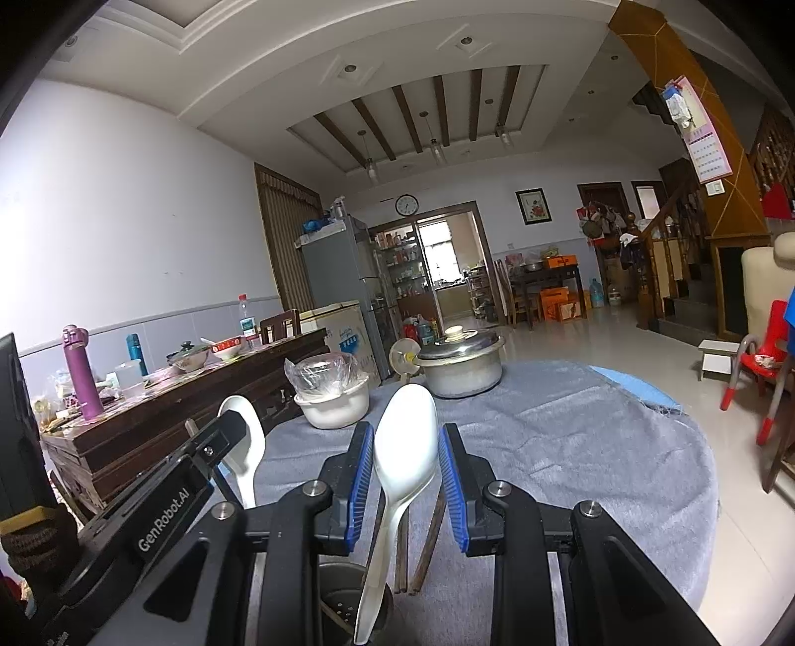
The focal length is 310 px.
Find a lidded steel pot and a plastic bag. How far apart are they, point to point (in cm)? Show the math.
Lidded steel pot: pixel (459, 362), depth ≈ 62.6 cm
Plastic bag: pixel (332, 392), depth ≈ 63.1 cm
Offset in the image plane ≈ 27.3 cm
Depth offset = 63.1 - 62.6 = 0.5 cm
Distance = √(offset in the image plane² + depth offset²) = √(27.3² + 0.5²) = 27.3 cm
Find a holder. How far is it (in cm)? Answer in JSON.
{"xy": [343, 597], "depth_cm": 15.5}
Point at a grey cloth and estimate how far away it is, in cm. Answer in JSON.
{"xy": [571, 447], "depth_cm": 35.9}
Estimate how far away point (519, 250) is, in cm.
440.6
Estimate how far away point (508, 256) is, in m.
4.434
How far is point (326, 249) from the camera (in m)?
3.105
